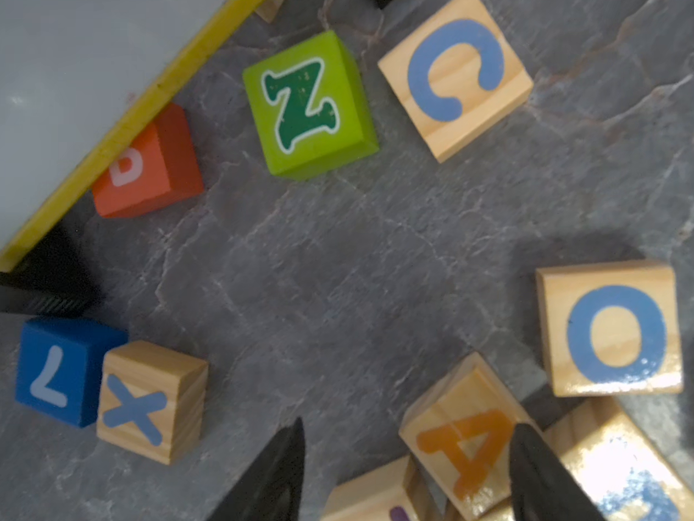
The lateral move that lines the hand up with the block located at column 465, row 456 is 19 millimeters right.
